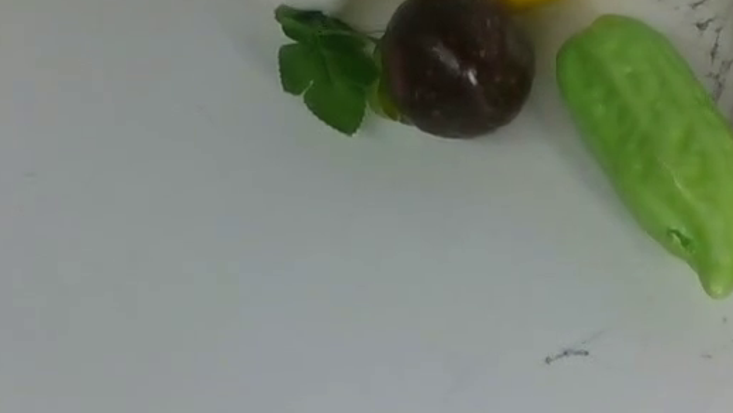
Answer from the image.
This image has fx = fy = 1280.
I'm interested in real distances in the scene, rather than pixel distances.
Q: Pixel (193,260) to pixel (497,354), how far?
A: 14 centimetres
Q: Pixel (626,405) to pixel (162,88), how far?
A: 26 centimetres
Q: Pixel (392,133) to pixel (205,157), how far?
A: 8 centimetres
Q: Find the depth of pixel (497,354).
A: 48 centimetres
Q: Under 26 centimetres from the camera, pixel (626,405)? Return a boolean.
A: false
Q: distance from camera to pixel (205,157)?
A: 56 centimetres
